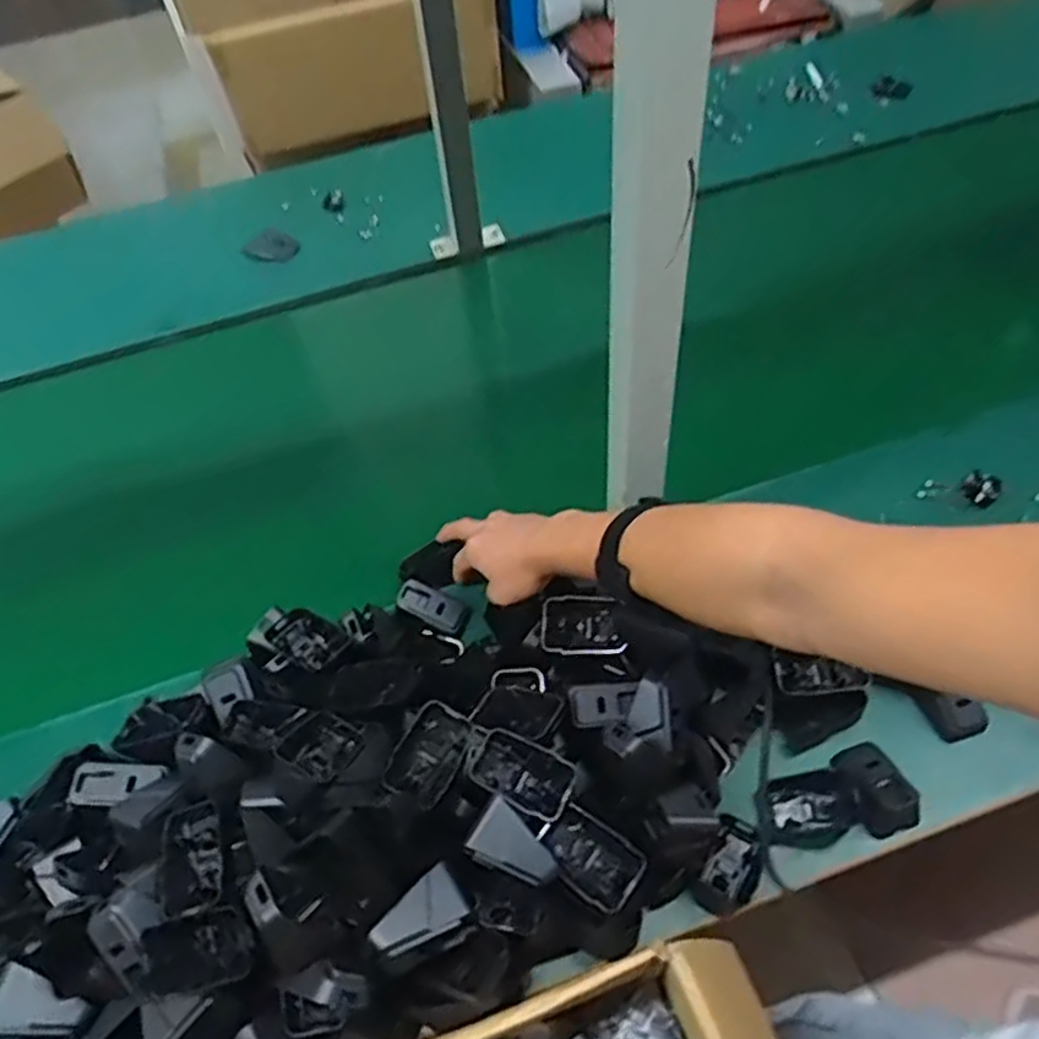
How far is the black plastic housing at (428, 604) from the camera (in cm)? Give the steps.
Opposite edges: (399, 590), (466, 626)
Actual size ≈ 7.5 cm
Size in the image = √((466 - 399)² + (626 - 590)²) = 76 px
Focal length ≈ 780 px
Depth = focal length · actual size / size in the image = 780 · 7.5 / 76 = 77.0 cm
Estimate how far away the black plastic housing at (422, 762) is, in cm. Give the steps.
Opposite edges: (444, 705), (395, 792)
Actual size ≈ 7.7 cm
Size in the image = √((444 - 395)² + (792 - 705)²) = 100 px
Depth = focal length · actual size / size in the image = 780 · 7.7 / 100 = 60.1 cm
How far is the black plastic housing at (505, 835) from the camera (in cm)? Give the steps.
Opposite edges: (483, 813), (546, 883)
Actual size ≈ 6.7 cm
Size in the image = √((546 - 483)² + (883 - 813)²) = 94 px
Depth = focal length · actual size / size in the image = 780 · 6.7 / 94 = 55.6 cm
